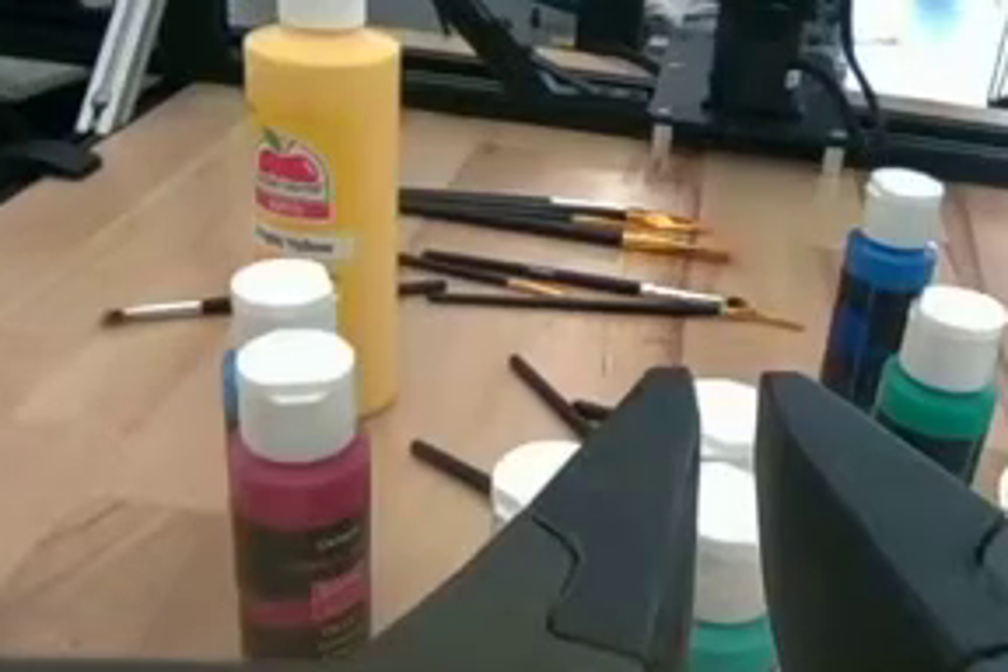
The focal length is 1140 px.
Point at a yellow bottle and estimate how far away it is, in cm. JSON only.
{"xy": [320, 57], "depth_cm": 35.1}
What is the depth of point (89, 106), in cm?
64.2
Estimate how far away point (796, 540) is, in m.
0.092
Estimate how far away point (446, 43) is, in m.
0.787
